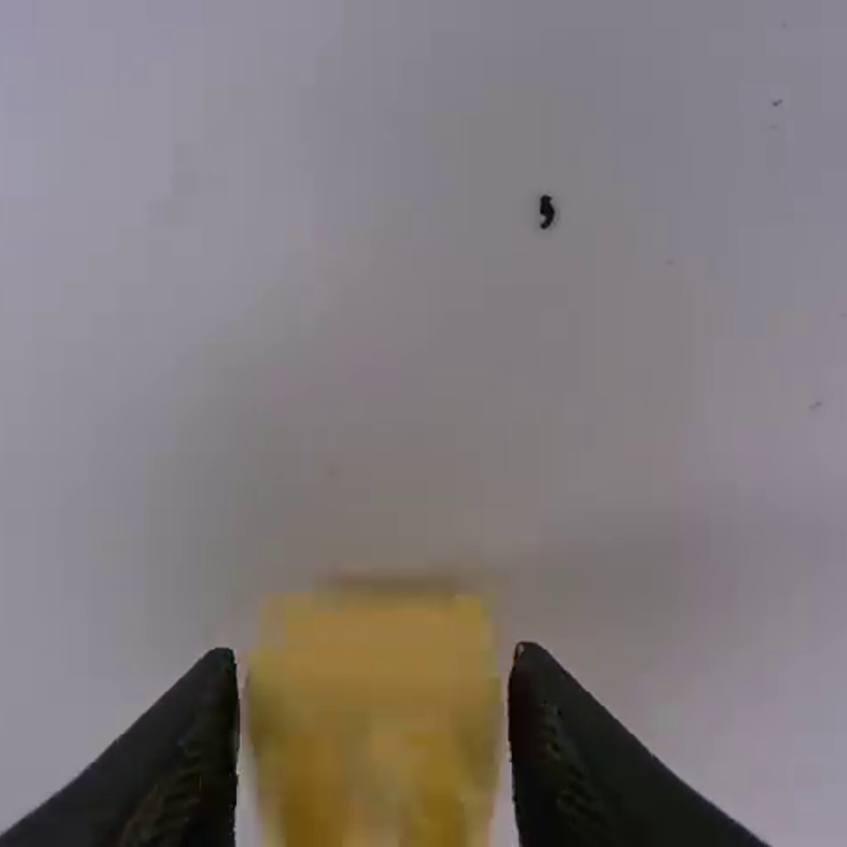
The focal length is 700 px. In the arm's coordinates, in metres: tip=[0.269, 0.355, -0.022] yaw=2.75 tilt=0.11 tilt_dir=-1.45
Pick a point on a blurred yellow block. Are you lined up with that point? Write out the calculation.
Blurred yellow block: at (374, 722)
Spot straight below the gripper: (377, 685)
Error right in the picture ≈ 0.001 m
Error up in the picture ≈ 0.006 m, after correcting for the viewing angle (in raw pixels, the point is below the landing spot)
Picture right, in the arm's axes = (cos(yaw), sin(yaw)) = (cos(2.75), sin(2.75)) = (-0.924, 0.382)
Picture up, in the arm's axes = (-sin(yaw), cos(yaw)) = (-0.382, -0.924)
Move = error right × picture right + error up × picture up = 0.001 × (-0.924, 0.382) + 0.006 × (-0.382, -0.924) = (-0.003, -0.005) m
Goal = tip + move = (0.269, 0.355) + (-0.003, -0.005) = (0.266, 0.350) m
Length of the move = √((-0.003)² + (-0.005)²) = 0.006 m
Lined up (within 0.02 m)? 0.006 < 0.02, so yes
